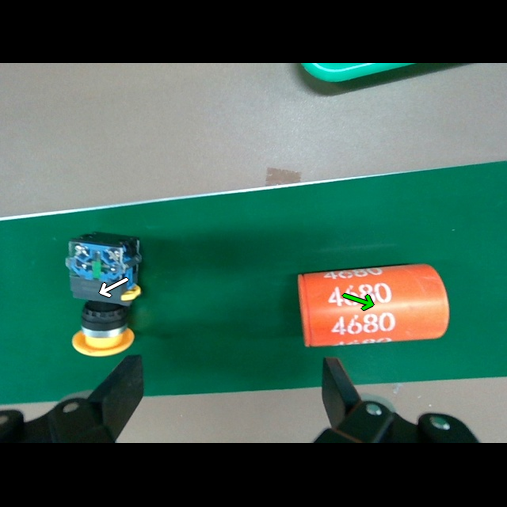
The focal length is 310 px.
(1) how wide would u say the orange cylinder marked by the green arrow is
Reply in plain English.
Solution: Looks like 44 mm.
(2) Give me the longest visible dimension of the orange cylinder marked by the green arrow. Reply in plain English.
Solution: It comes to about 84 mm.
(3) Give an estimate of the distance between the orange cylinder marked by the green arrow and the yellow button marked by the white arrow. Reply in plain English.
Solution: I get 168 mm.
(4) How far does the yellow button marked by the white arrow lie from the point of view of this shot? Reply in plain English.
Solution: Estimated at 197 mm.
